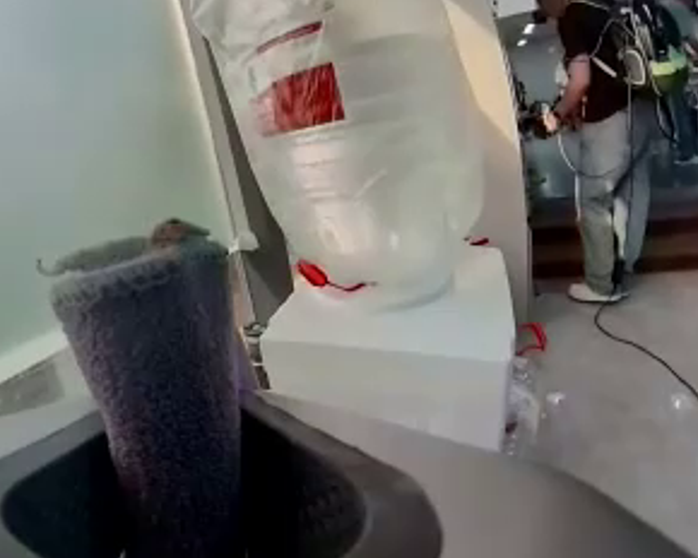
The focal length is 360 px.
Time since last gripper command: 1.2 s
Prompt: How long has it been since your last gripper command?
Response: 1.2 seconds

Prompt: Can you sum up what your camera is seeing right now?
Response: I see a rolled dark towel-like cloth standing in a dark recess, with a white box holding a big clear plastic-wrapped container behind it and a person wearing a backpack off to the right.

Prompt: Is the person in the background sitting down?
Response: No, the person is standing.

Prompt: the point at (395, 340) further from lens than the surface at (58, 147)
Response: No.

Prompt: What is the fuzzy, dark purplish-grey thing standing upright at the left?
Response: It looks like a rolled-up towel or cloth.

